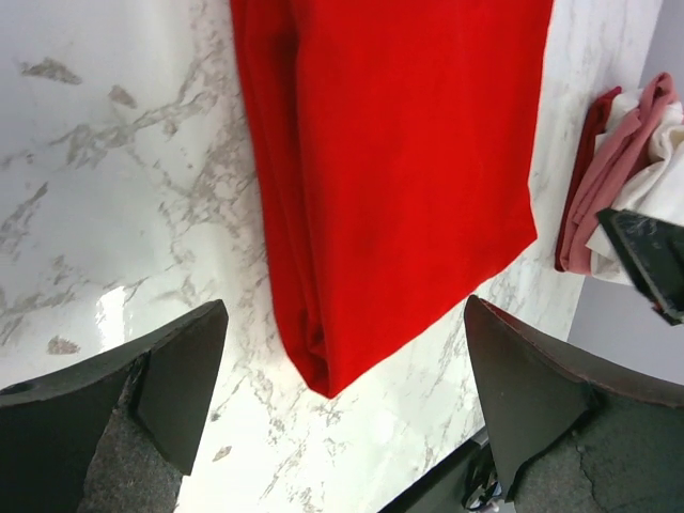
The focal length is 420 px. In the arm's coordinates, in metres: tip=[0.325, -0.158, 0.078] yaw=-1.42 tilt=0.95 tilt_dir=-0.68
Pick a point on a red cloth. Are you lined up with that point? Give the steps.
Red cloth: at (392, 109)
Going straight down, the gripper lands at: (239, 269)
Error right in the picture ≈ 0.052 m
Error up in the picture ≈ 0.070 m
Picture right, in the arm's axes = (cos(yaw), sin(yaw)) = (cos(-1.42), sin(-1.42)) = (0.150, -0.989)
Picture up, in the arm's axes = (-sin(yaw), cos(yaw)) = (0.989, 0.150)
Move = error right · picture right + error up · picture up = 0.052 · (0.150, -0.989) + 0.070 · (0.989, 0.150) = (0.077, -0.041) m
New position = tip + move = (0.325, -0.158) + (0.077, -0.041) = (0.402, -0.199) m
Distance to move = √(0.077² + (-0.041)²) = 0.087 m
Lined up (within 0.02 m)? 0.087 ≥ 0.02, so no
